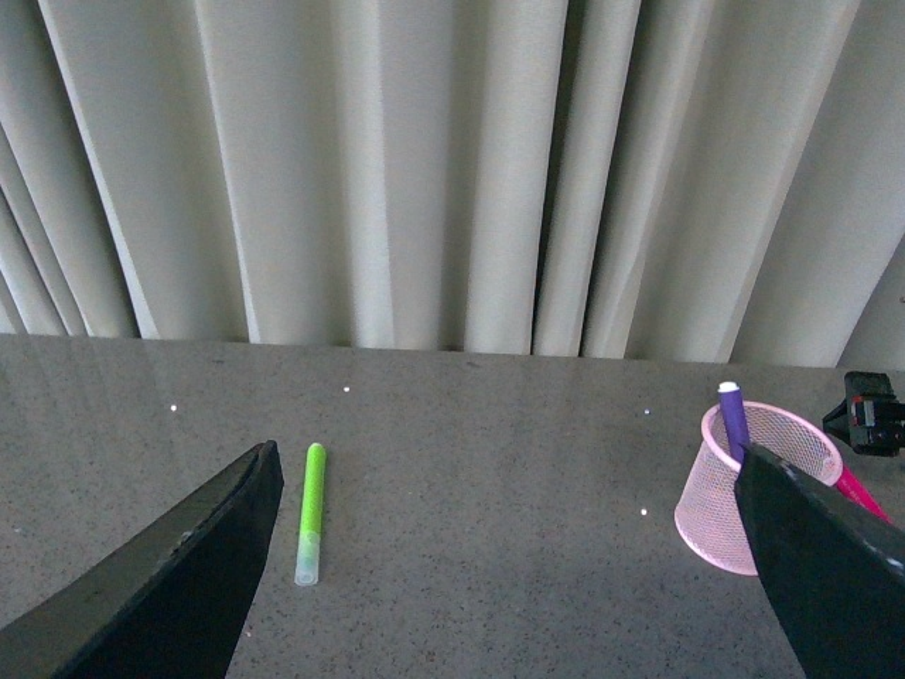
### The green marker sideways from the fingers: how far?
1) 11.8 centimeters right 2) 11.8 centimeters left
2

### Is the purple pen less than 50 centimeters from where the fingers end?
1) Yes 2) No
1

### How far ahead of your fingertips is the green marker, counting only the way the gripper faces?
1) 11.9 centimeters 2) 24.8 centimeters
2

